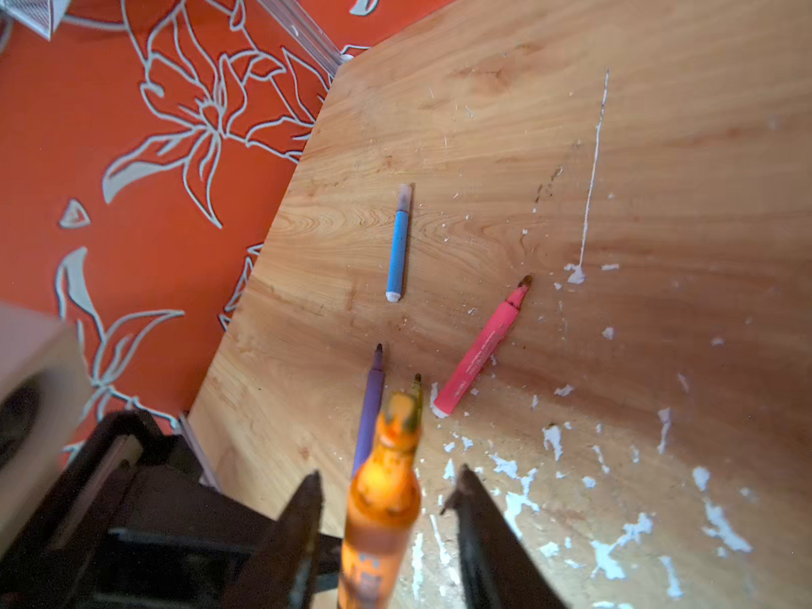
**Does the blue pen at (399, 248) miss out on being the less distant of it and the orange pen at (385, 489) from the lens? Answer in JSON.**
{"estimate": "yes"}

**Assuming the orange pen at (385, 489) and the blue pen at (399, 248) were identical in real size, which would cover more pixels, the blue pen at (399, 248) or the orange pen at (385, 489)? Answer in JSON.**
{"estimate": "the orange pen"}

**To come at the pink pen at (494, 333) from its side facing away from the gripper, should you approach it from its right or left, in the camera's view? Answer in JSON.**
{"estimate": "right"}

